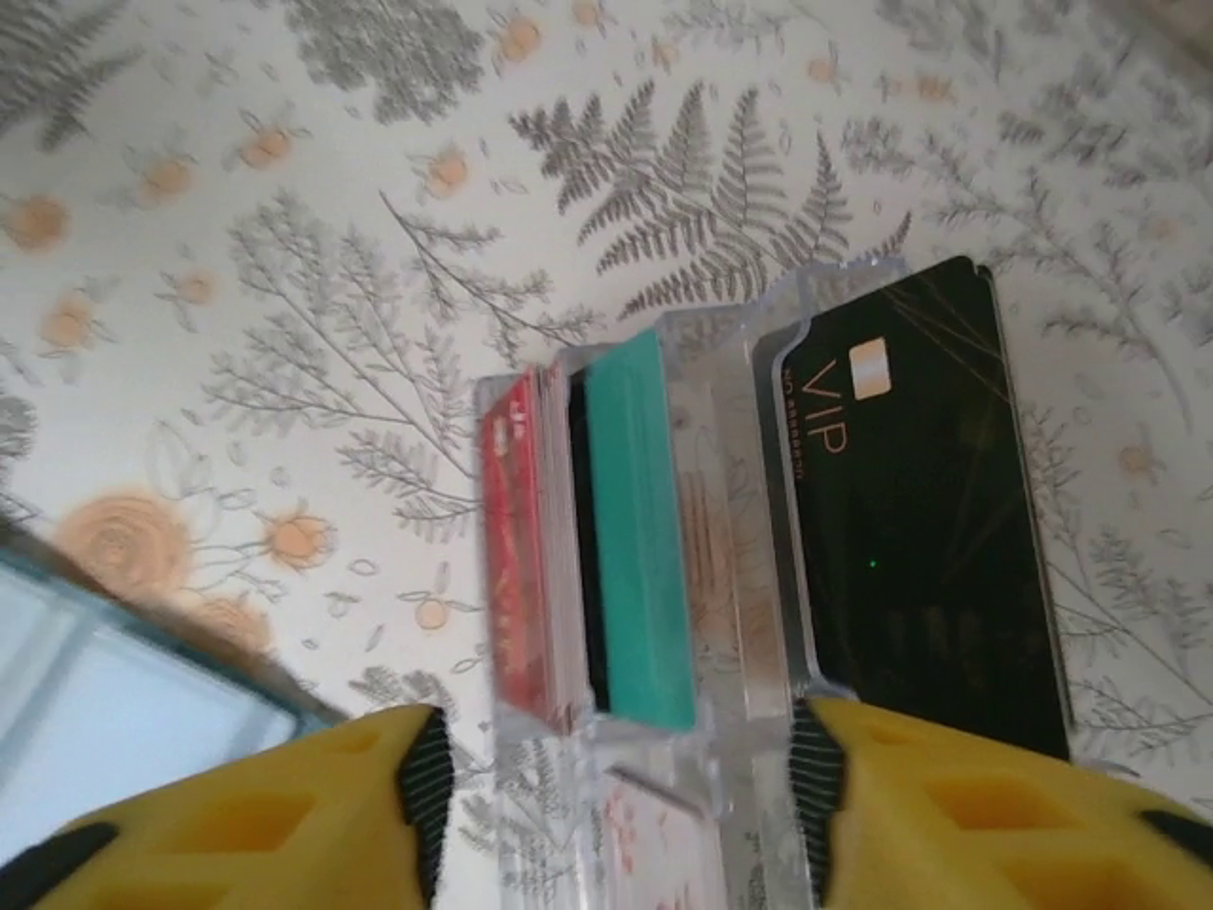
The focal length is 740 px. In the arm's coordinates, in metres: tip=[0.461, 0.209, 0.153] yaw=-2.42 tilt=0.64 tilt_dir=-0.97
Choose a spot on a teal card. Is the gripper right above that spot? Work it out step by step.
Teal card: pixel (647, 611)
Where the gripper would land: (588, 674)
Gap right in the picture: about 0.012 m
Gap up in the picture: about 0.015 m
Picture right, in the arm's axes = (cos(yaw), sin(yaw)) = (cos(-2.42), sin(-2.42)) = (-0.751, -0.661)
Picture up, in the arm's axes = (-sin(yaw), cos(yaw)) = (0.661, -0.751)
Move = gap right * picture right + gap up * picture up = 0.012 * (-0.751, -0.661) + 0.015 * (0.661, -0.751) = (0.001, -0.019) m
Goal = tip + move = (0.461, 0.209) + (0.001, -0.019) = (0.462, 0.190) m
Length of the move = sqrt(0.001^2 + (-0.019)^2) = 0.019 m
Lined up (within 0.02 m)? 0.019 < 0.02, so yes
